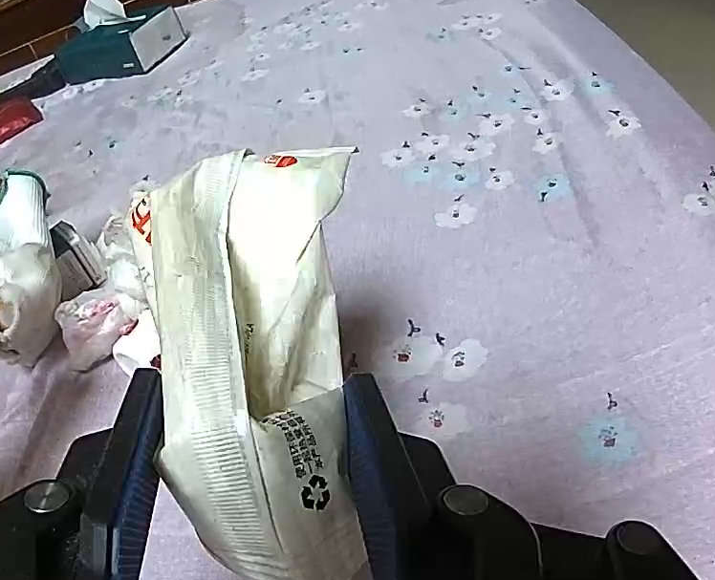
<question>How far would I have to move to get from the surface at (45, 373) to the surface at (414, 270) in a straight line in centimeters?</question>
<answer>about 19.6 centimetres</answer>
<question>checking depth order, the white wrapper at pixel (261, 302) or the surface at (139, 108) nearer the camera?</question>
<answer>the white wrapper at pixel (261, 302)</answer>
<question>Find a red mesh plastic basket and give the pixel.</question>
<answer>red mesh plastic basket not visible</answer>
